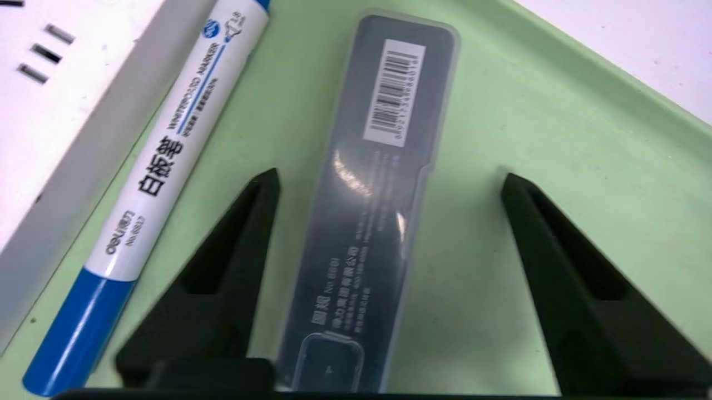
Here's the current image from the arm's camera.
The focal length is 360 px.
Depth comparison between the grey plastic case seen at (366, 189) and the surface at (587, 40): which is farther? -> Probably the surface at (587, 40).
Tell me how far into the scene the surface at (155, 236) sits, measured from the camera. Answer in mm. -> 117 mm.
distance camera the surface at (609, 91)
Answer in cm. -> Somewhere near 12.9 cm.
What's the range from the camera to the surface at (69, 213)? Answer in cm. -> About 11.2 cm from the camera.
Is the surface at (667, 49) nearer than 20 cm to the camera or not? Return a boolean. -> True
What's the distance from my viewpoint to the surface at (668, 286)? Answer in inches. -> The depth is 4.9 in.
